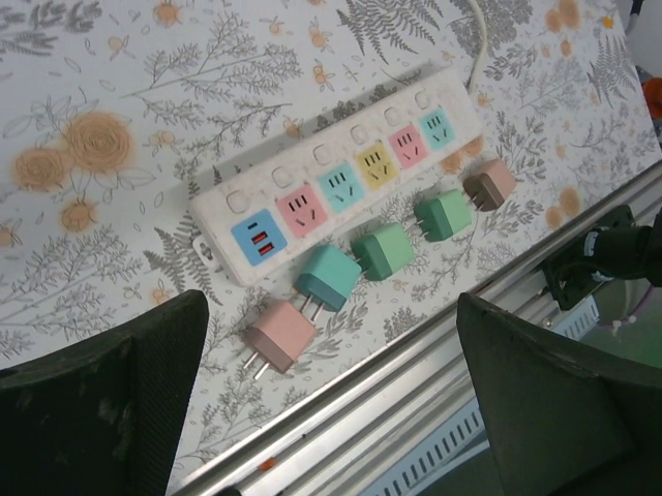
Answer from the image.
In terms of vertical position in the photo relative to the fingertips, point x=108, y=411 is further down.
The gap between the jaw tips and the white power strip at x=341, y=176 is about 21.2 centimeters.
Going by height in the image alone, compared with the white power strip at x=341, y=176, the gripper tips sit lower.
